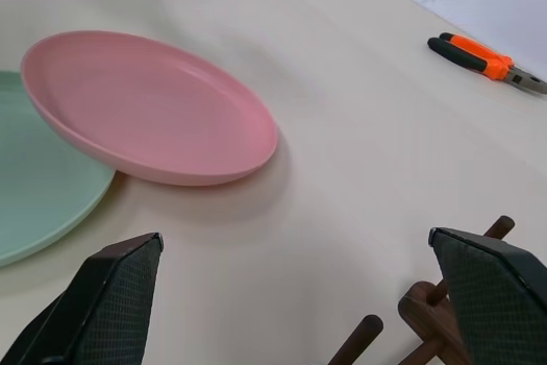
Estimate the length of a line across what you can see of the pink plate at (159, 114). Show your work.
Actual span ≈ 18.3 cm
Endpoints: (22, 60), (269, 157)
Span in the image = √((269 - 22)² + (157 - 60)²) = 265 px
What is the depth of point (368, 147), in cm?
37.3
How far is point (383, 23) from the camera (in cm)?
56.6
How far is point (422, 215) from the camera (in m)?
0.328
